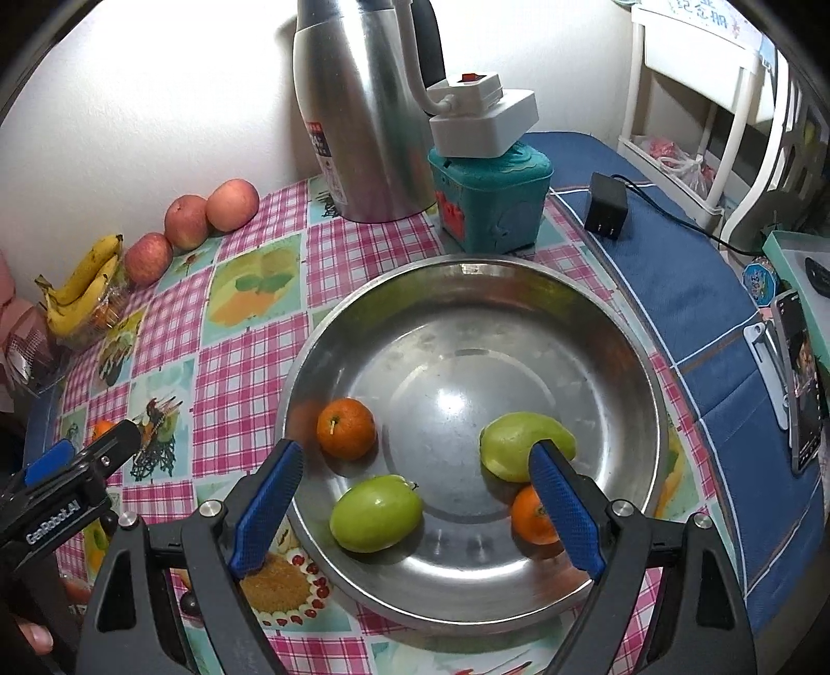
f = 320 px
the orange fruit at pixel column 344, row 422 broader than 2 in Nope.
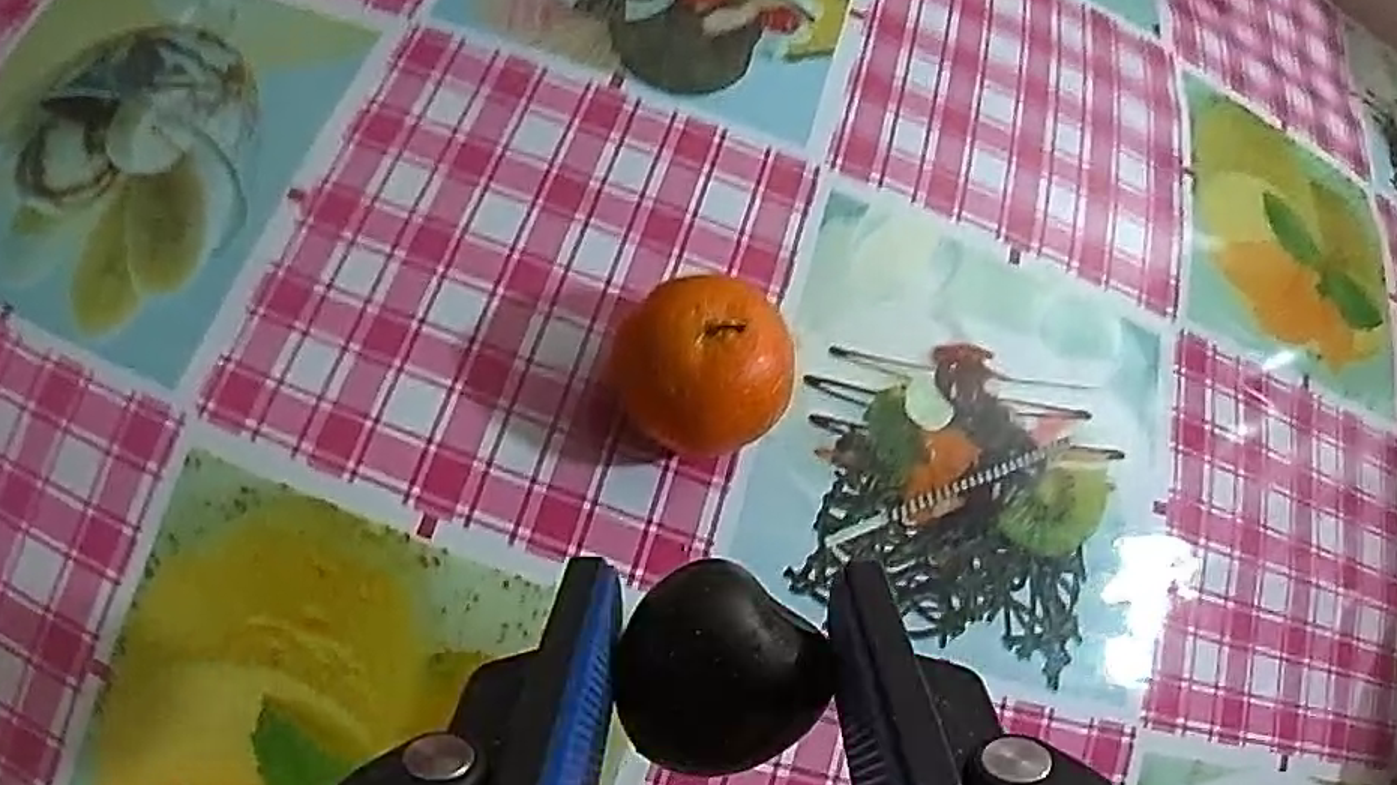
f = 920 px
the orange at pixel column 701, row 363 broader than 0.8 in Yep.
